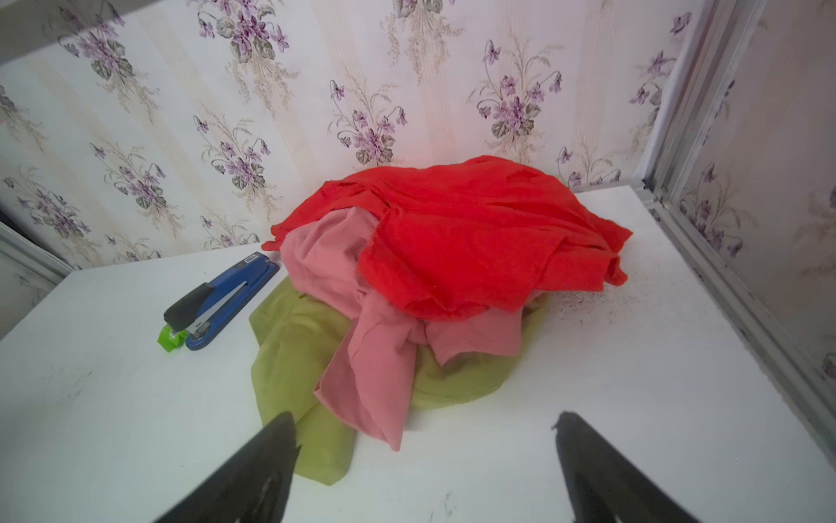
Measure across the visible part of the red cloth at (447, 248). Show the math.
True span ≈ 18.2 cm
Opposite edges: (439, 165), (455, 319)
Span in the image = √((455 − 439)² + (319 − 165)²) = 155 px
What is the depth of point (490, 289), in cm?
29.7
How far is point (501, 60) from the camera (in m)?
0.384
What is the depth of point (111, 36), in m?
0.396
